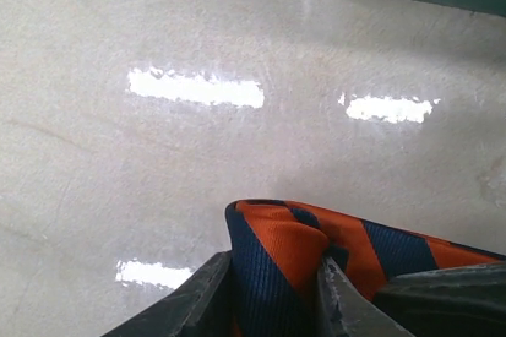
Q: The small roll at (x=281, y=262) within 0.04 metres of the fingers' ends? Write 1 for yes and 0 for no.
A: 1
